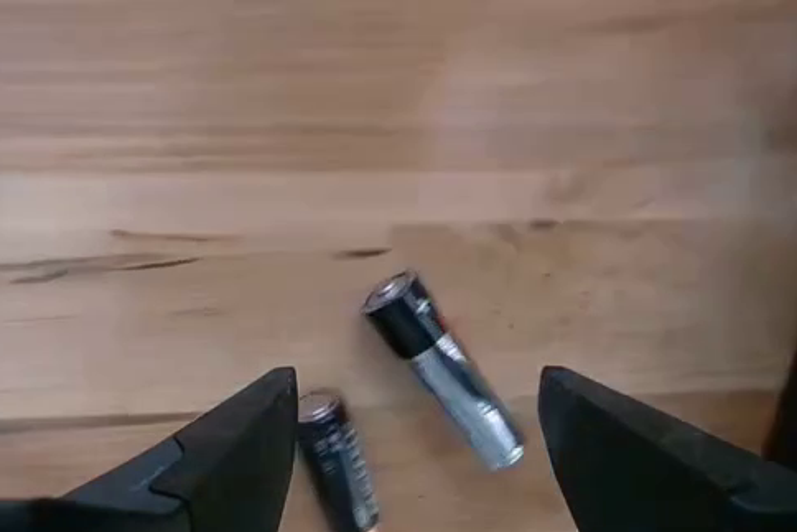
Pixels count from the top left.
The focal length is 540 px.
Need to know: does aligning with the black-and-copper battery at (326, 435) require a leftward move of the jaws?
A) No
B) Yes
B)
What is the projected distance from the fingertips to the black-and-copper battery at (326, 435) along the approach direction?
0.009 metres
